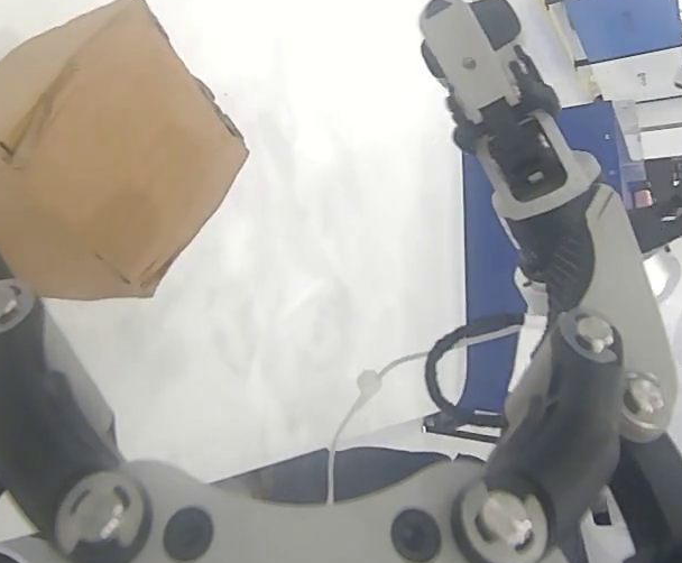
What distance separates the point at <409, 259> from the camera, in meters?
0.568 m.
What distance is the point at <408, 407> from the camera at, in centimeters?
55.8 cm.
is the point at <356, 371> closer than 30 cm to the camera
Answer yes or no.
No.
